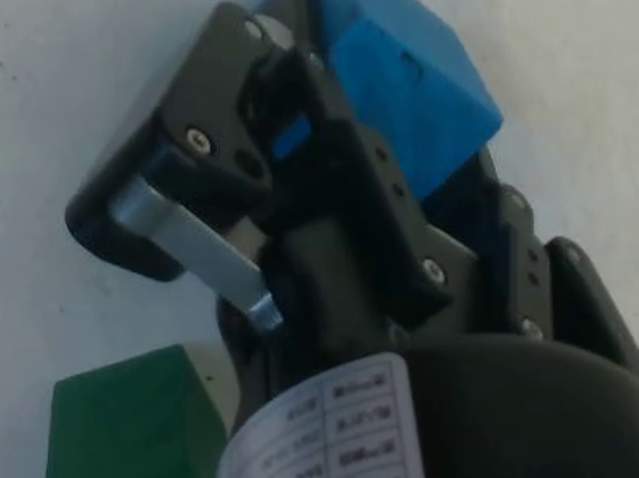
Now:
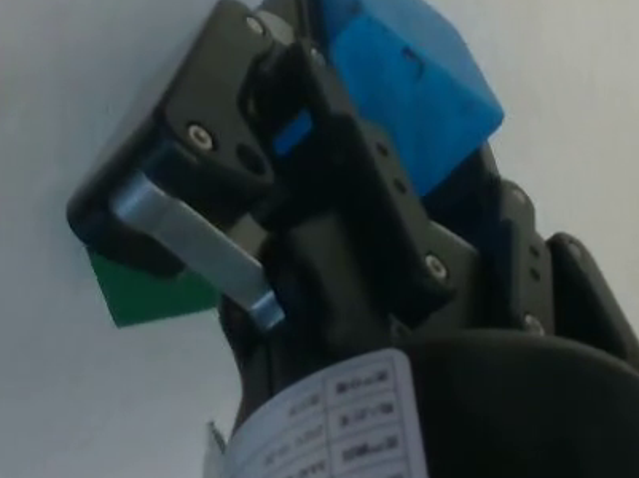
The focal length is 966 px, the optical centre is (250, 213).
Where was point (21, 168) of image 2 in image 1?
out of view
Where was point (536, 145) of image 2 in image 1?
[618, 286]
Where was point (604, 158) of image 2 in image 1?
out of view
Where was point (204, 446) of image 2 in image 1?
out of view
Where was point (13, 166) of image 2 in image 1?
out of view
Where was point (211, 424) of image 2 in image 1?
out of view
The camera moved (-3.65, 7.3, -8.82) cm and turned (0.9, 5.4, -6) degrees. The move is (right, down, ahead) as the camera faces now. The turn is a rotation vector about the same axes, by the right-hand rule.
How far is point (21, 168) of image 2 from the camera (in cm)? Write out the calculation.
In image 1: out of view, so can't triangulate
Depth ≈ 41.7 cm
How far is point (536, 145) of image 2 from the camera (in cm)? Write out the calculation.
In image 1: (618, 286)
Lens distortion: small
With the camera's turn undone = (618, 286) rotated by (-0.9, -5.4, 6) degrees = (508, 331)
Parallax in y = 331 - 145 = 186 px
Pixels from centre = 331 - 213 = 118 px
Depth = (focal length × move down - pixels from centre × move ahead) / parallax = (966 × 7.3 - 118 × (-8.82)) / 186 = (7051.8 - (-1040.76)) / 186 = 8092.56 / 186 = 43.5 cm
